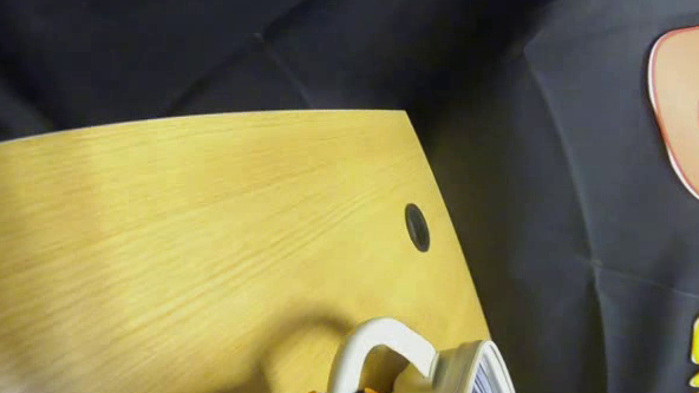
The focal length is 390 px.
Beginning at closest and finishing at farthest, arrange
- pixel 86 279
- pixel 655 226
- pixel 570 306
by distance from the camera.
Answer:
pixel 86 279
pixel 655 226
pixel 570 306

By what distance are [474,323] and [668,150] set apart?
368mm

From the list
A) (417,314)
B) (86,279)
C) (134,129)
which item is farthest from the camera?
(417,314)

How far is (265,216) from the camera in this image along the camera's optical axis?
184 millimetres

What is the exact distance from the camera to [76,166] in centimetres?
10.7

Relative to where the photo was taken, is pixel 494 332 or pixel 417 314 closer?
pixel 417 314

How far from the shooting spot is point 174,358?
112 mm

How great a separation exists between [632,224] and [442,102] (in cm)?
31.0

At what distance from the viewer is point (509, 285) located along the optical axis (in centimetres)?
47.3

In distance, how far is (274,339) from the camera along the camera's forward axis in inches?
6.17

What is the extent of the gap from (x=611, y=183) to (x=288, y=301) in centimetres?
42.4

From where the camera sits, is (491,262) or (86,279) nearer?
(86,279)

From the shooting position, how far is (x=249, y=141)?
7.65 inches

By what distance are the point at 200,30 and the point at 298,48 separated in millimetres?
150

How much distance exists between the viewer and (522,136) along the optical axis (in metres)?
0.425

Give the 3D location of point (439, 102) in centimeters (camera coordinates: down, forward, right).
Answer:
(-14.1, 46.4, 11.6)

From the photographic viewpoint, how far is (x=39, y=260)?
0.085m

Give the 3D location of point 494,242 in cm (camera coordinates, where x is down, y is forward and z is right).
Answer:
(6.7, 47.2, 19.4)

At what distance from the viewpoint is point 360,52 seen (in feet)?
1.597

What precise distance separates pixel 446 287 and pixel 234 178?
291 mm

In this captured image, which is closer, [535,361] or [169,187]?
[169,187]

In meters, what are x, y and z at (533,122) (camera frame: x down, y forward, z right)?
(-0.109, 0.415, 0.224)

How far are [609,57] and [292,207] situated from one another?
433mm
